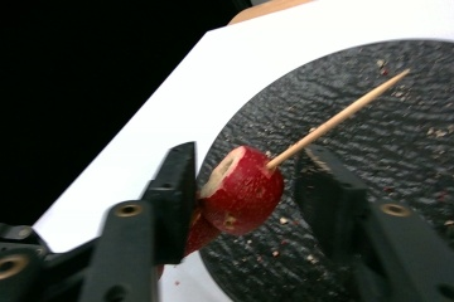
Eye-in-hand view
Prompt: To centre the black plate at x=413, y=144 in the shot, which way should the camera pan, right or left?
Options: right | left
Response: right

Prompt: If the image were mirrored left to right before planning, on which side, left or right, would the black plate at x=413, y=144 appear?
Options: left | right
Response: left

